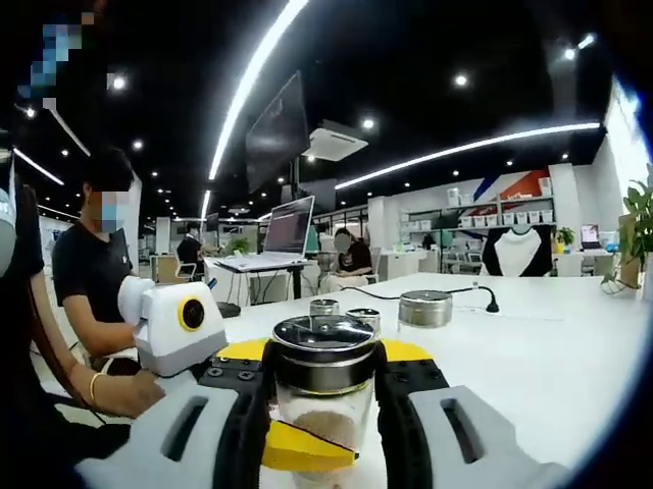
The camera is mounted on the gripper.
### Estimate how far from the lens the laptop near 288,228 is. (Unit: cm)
About 89 cm

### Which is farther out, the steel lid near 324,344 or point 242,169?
Point 242,169

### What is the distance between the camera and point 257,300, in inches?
About 80 in

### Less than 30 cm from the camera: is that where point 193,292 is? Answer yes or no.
Yes

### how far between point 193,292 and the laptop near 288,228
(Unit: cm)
About 76 cm

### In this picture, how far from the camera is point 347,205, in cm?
About 621 cm

